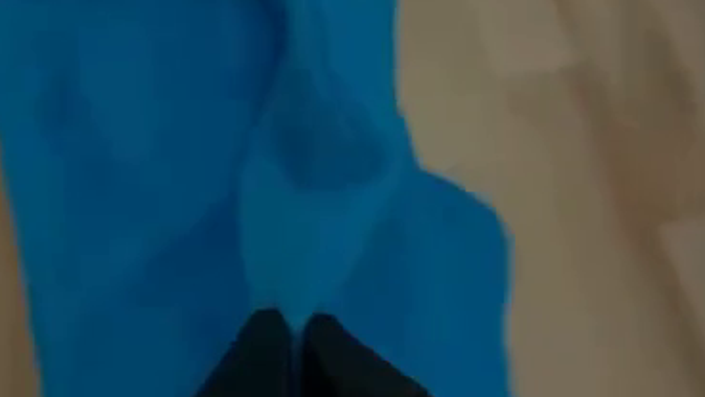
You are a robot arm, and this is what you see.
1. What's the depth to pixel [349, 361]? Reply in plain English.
Along the camera's viewing axis, pixel [349, 361] is 8.4 cm out.
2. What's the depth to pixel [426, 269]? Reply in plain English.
Along the camera's viewing axis, pixel [426, 269] is 24.7 cm out.
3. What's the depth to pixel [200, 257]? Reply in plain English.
Along the camera's viewing axis, pixel [200, 257] is 21.7 cm out.
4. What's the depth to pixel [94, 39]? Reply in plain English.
Along the camera's viewing axis, pixel [94, 39] is 23.4 cm out.
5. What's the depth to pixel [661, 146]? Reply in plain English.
Along the camera's viewing axis, pixel [661, 146] is 30.4 cm out.
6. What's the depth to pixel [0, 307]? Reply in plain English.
Along the camera's viewing axis, pixel [0, 307] is 19.7 cm out.
